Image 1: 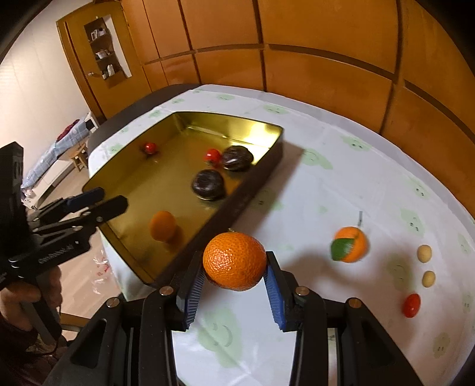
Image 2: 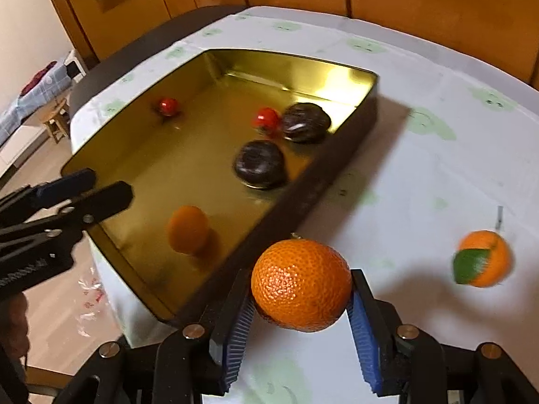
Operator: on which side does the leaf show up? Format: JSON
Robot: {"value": "right"}
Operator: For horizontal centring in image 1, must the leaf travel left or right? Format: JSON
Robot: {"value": "left"}
